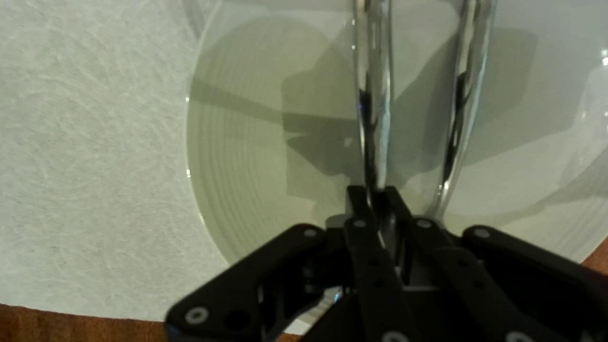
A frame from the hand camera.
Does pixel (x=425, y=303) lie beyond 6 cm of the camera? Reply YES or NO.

YES

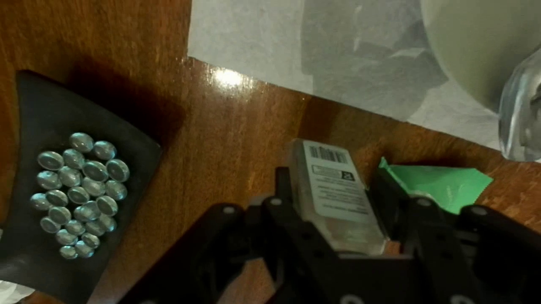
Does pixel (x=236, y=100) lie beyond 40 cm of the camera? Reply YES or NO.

NO

